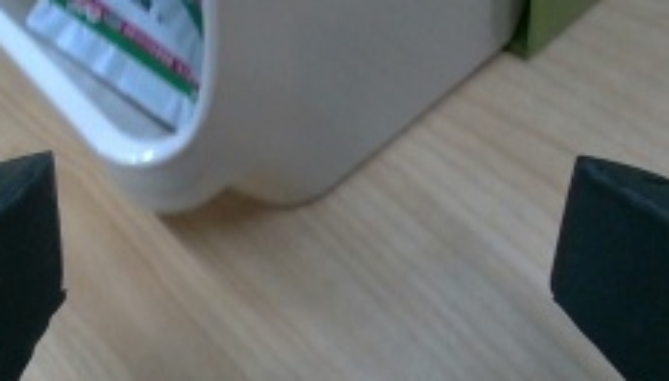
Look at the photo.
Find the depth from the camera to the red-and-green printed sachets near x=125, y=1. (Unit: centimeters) ~15cm
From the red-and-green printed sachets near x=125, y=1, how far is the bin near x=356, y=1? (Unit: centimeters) ~6cm
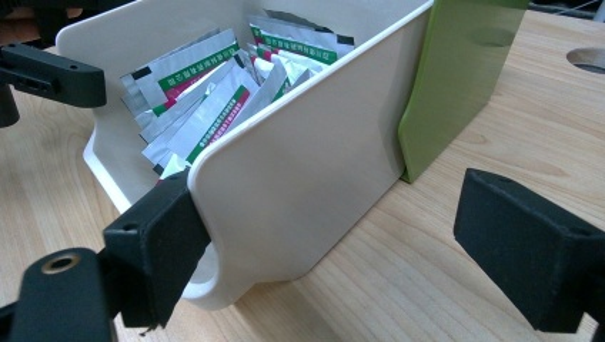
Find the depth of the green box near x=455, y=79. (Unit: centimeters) ~17cm
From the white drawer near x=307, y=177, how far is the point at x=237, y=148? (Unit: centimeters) ~4cm
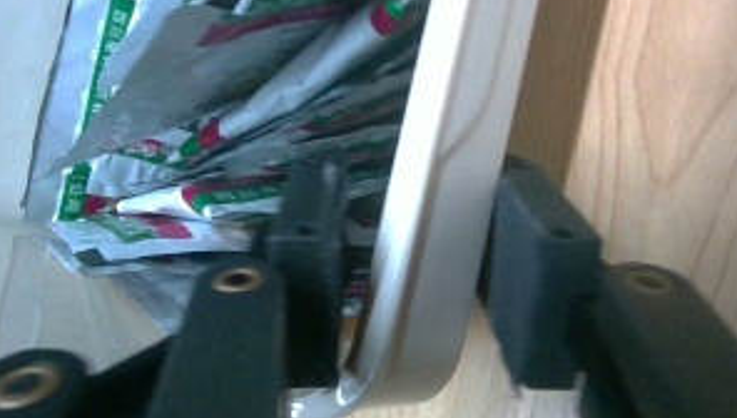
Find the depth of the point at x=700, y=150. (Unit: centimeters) ~10cm
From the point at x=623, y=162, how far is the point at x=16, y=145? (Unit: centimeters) ~17cm
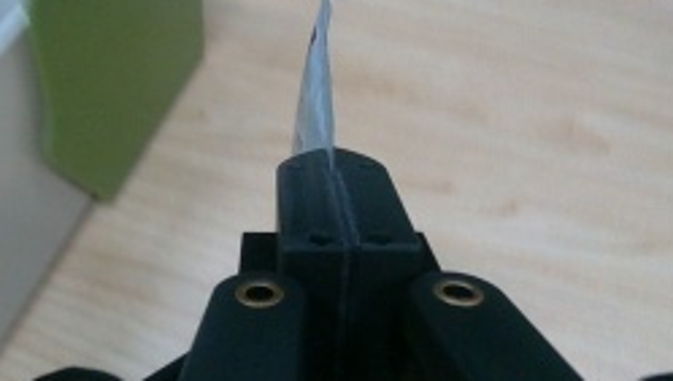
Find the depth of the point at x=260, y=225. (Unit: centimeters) ~28cm
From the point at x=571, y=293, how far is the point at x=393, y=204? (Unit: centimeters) ~21cm
